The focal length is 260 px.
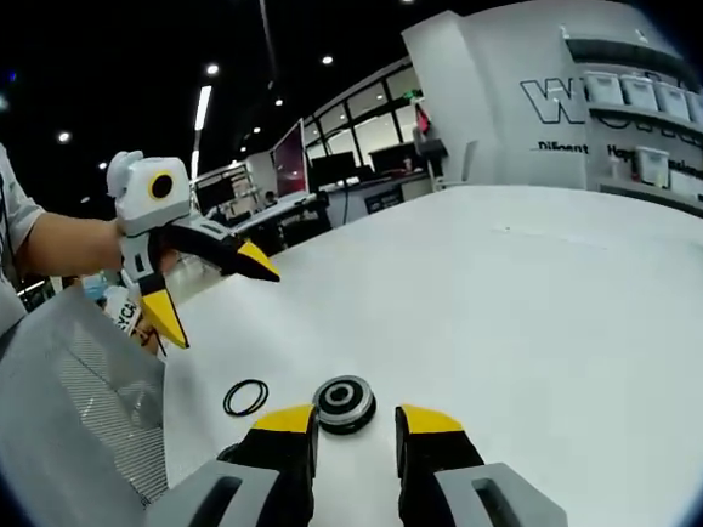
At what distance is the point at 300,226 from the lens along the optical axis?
2.525 metres

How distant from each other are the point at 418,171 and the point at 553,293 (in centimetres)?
234.2

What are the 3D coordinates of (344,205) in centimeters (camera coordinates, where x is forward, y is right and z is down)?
(205.7, -6.0, -47.0)

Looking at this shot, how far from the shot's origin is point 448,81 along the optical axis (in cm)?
179.4

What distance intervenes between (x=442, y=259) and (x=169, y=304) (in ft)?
1.133

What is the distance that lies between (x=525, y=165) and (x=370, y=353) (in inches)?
78.18

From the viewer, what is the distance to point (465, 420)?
12.8 centimetres

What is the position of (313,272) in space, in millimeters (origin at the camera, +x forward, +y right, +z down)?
(449, -66, 16)

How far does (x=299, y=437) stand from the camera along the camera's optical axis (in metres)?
0.072

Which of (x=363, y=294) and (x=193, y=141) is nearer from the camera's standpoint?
(x=363, y=294)

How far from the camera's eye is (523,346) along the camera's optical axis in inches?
6.58

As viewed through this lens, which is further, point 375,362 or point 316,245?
point 316,245

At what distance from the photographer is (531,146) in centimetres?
157.6

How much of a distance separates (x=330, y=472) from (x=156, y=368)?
304 millimetres

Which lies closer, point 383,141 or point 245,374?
point 245,374

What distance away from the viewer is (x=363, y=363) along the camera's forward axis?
8.17 inches

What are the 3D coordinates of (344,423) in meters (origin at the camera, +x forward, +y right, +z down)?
(0.136, -0.005, 0.098)

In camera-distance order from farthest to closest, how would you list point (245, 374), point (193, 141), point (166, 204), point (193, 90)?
point (193, 141) > point (193, 90) > point (245, 374) > point (166, 204)

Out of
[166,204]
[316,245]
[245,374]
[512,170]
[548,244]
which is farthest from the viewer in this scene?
[512,170]

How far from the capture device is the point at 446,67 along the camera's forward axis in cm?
173.3

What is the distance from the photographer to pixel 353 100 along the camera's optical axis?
138.56 inches

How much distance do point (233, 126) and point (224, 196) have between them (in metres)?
1.390

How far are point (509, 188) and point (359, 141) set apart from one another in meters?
3.492
